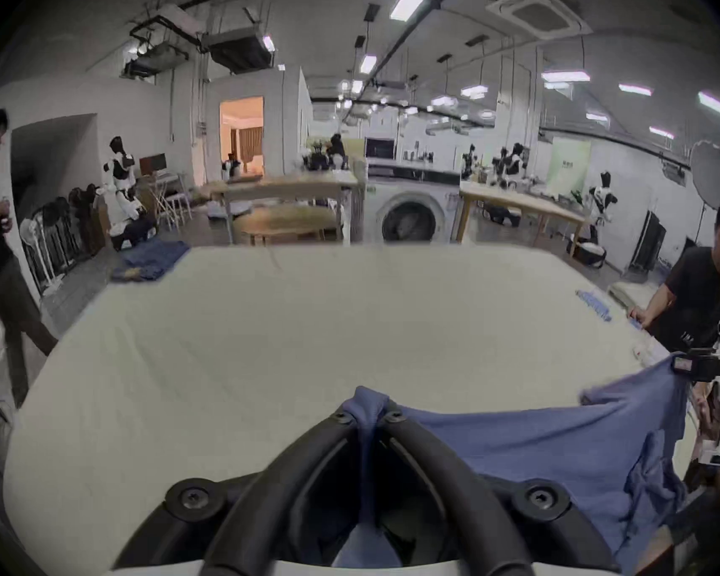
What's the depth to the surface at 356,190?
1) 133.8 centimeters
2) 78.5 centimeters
1) 133.8 centimeters
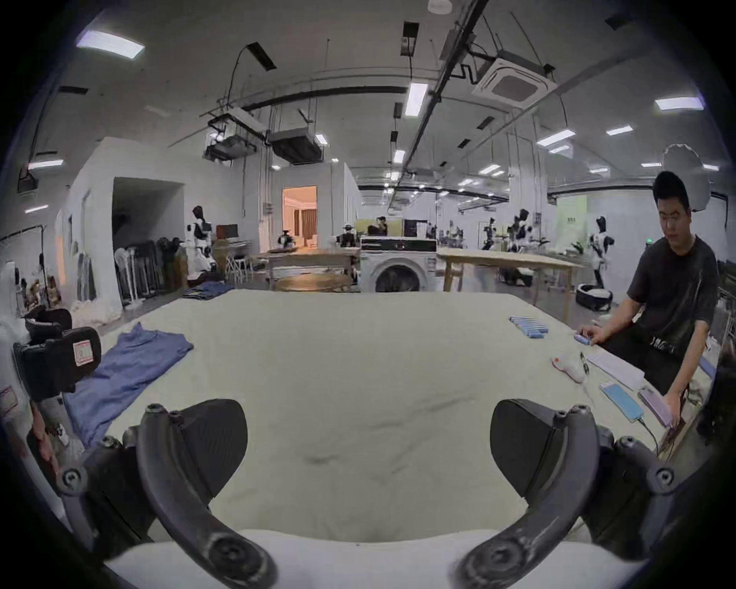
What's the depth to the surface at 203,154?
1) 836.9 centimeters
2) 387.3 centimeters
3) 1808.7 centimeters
2) 387.3 centimeters
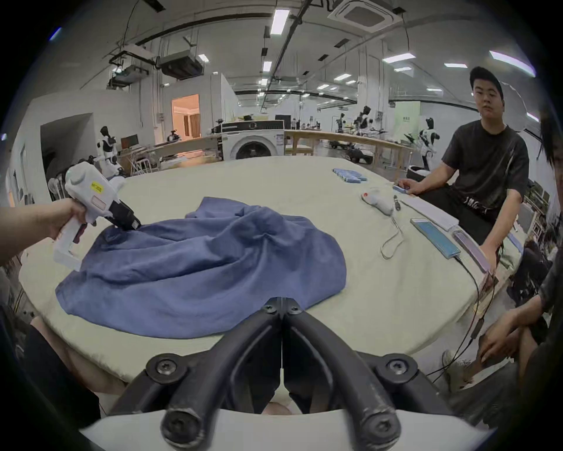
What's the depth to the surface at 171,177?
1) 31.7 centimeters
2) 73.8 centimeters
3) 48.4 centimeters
2) 73.8 centimeters
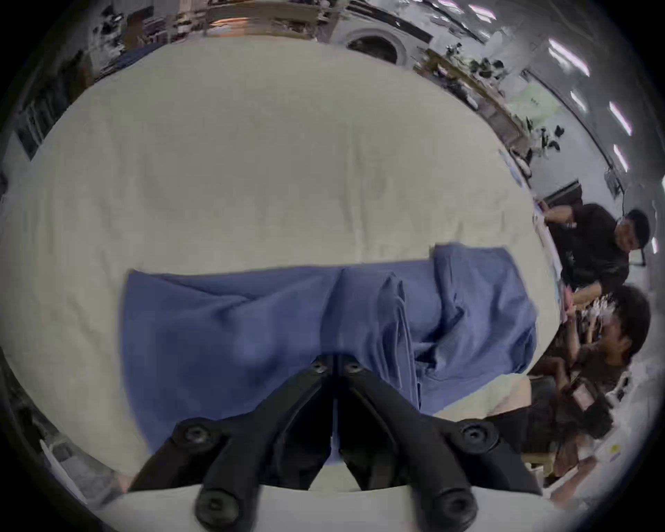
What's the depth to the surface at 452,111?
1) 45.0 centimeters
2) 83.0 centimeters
1) 45.0 centimeters
